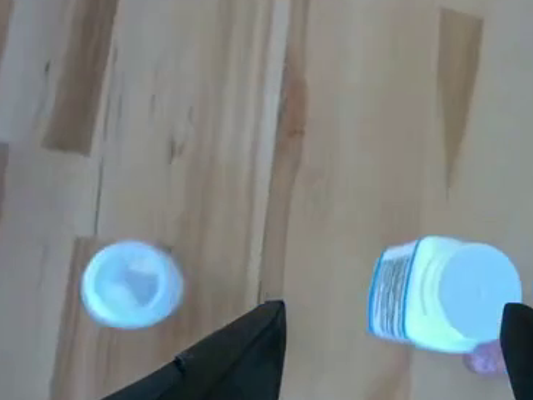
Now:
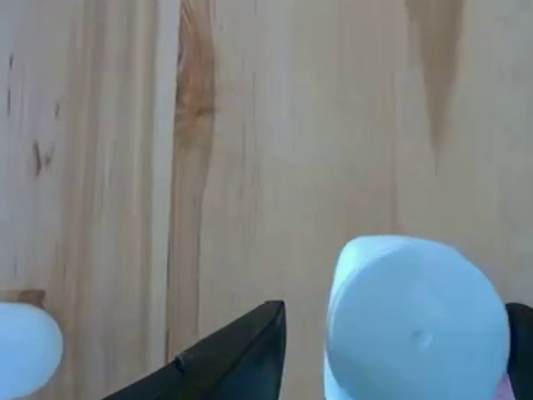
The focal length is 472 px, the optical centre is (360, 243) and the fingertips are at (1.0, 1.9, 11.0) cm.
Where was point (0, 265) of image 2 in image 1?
[139, 223]
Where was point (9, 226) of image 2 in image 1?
[147, 195]
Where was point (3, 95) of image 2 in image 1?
[148, 96]
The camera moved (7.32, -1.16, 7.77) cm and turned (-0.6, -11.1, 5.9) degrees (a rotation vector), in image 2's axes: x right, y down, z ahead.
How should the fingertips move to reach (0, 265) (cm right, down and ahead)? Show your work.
Same point in image 1: (139, 223)
Lens distortion: small
With the camera's turn undone = (139, 223) rotated by (0.6, 11.1, -5.9) degrees = (241, 236)
Shift in x = 241 - 0 = 241 px
Pixels from centre = 241 - 360 = -119 px
Depth = (focal length · move right - pixels from centre · move ahead) / shift = (472 · 7.32 - (-119) · 7.77) / 241 = (3455.04 - (-924.63)) / 241 = 4379.67 / 241 = 18.2 cm
Right of the camera ≈ -14.1 cm
Down from the camera ≈ 0.8 cm
From the fingertips = (right, down, depth) - fingertips = (-14.1, 0.8, 18.2) - (1.0, 1.9, 11.0) = (-15.1, -1.1, 7.2) cm
Would the fingertips close on that exact spot? no
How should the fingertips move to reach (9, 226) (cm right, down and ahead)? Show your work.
Same point in image 1: (147, 195)
Lens distortion: small
With the camera's turn undone = (147, 195) rotated by (0.6, 11.1, -5.9) degrees = (245, 209)
Shift in x = 245 - 9 = 236 px
Pixels from centre = 245 - 360 = -115 px
Depth = (focal length · move right - pixels from centre · move ahead) / shift = (472 · 7.32 - (-115) · 7.77) / 236 = (3455.04 - (-893.55)) / 236 = 4348.59 / 236 = 18.4 cm
Right of the camera ≈ -13.9 cm
Down from the camera ≈ -0.7 cm
From the fingertips = (right, down, depth) - fingertips = (-13.9, -0.7, 18.4) - (1.0, 1.9, 11.0) = (-14.9, -2.6, 7.4) cm
Would the fingertips close on that exact spot? no
